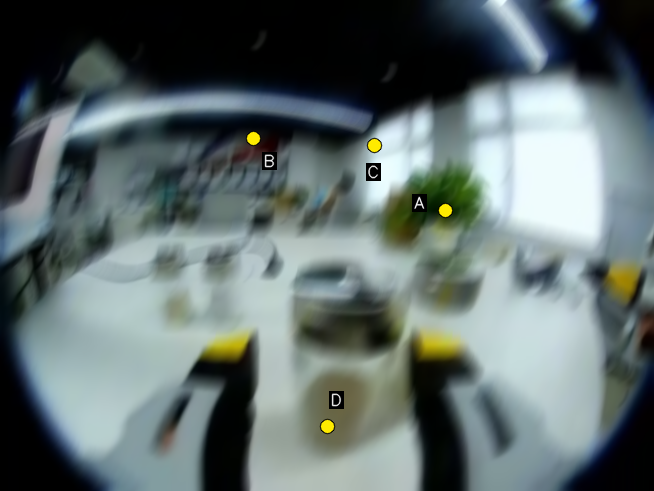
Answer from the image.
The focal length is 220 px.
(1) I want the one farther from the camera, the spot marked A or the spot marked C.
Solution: spot marked C
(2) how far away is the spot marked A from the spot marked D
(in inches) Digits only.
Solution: 32.1
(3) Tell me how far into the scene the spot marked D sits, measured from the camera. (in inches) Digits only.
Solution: 3.5
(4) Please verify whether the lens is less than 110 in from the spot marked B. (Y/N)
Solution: N.
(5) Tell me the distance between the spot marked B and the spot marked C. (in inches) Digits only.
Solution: 112.4
